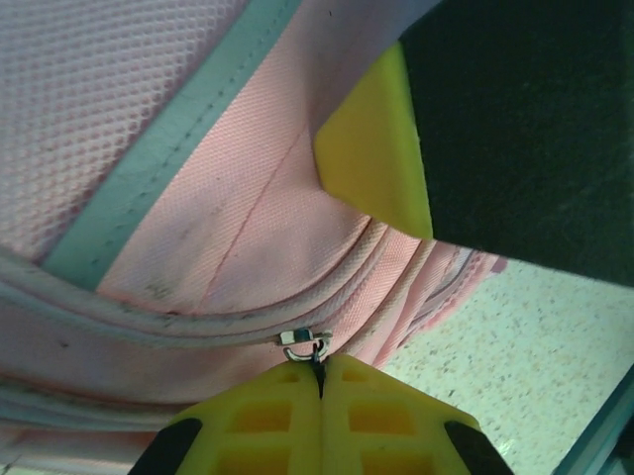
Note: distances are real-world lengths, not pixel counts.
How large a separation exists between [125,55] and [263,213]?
0.140ft

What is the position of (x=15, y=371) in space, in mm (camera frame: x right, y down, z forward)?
(-60, 27, 76)

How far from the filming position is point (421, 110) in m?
0.07

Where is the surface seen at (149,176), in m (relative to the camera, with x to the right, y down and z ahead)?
(-0.035, -0.012, 0.079)

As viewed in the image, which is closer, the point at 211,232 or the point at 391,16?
the point at 211,232

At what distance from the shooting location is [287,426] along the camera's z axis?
0.07 meters

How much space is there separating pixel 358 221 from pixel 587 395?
0.31 metres

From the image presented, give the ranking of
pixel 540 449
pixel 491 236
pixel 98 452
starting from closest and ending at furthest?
pixel 491 236
pixel 98 452
pixel 540 449

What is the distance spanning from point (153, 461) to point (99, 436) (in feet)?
0.16

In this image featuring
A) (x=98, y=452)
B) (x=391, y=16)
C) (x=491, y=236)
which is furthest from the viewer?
(x=391, y=16)

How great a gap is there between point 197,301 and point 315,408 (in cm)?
3.7

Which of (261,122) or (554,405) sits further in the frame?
(554,405)

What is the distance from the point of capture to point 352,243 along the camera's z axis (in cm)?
10.6

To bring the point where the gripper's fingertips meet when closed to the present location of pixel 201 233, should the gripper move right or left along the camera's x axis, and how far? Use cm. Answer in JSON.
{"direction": "left", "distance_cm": 2.7}

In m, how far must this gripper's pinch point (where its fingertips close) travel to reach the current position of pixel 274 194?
0.05

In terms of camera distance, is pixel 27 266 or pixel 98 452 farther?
pixel 98 452

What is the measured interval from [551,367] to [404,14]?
0.910ft

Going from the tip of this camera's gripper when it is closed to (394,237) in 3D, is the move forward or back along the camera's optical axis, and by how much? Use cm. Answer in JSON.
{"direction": "forward", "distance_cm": 2.2}

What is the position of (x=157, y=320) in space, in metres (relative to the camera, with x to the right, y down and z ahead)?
(-0.034, 0.018, 0.083)

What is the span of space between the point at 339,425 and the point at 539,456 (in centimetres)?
28.0

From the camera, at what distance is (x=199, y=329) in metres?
0.09

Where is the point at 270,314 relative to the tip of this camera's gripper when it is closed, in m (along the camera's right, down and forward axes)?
(-0.013, -0.015, 0.003)

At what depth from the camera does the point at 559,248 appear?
6.1cm

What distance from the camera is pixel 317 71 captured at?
0.340ft

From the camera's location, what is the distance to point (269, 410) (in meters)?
0.07

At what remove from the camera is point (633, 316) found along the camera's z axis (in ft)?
1.14

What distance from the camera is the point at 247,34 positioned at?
0.09 meters
